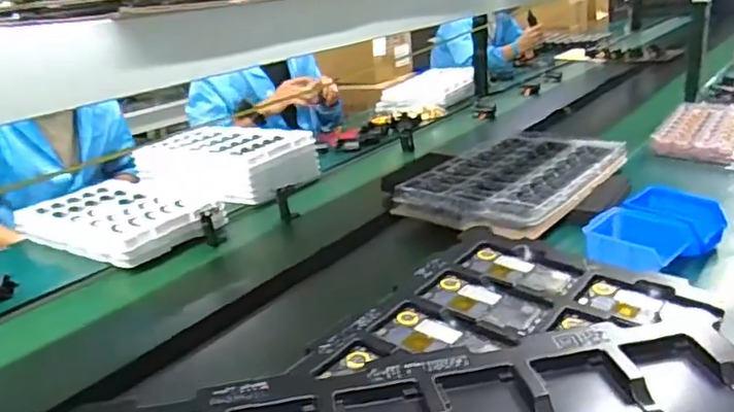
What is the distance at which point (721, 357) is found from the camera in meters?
0.528

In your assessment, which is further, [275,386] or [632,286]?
[632,286]

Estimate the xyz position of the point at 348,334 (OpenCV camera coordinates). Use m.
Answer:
(-0.018, 0.127, 0.611)

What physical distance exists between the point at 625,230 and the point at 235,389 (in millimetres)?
817

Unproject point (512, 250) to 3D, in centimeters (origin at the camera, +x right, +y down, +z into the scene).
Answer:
(18.0, 5.5, 76.0)

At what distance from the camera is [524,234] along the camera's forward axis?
106.3 cm

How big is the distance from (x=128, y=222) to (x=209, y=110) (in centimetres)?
80.4

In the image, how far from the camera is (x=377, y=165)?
67.75 inches

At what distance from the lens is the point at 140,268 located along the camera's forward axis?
1.182 metres

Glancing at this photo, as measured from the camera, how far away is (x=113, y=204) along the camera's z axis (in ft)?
4.480

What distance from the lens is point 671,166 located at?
1528 mm

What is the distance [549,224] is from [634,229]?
0.491ft

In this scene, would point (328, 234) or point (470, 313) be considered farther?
point (328, 234)

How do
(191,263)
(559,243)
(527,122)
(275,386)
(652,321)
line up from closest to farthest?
1. (275,386)
2. (652,321)
3. (559,243)
4. (191,263)
5. (527,122)

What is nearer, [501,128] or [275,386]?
[275,386]

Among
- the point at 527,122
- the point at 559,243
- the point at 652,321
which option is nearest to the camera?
the point at 652,321

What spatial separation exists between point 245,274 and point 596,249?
0.716 metres

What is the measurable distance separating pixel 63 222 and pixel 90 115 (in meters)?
0.495

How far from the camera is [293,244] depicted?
1376mm

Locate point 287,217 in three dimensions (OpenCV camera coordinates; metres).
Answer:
(-0.177, 0.026, 1.368)

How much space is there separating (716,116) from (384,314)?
1.458m

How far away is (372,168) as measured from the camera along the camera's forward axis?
171.0 cm

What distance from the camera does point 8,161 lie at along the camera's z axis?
158.8 centimetres
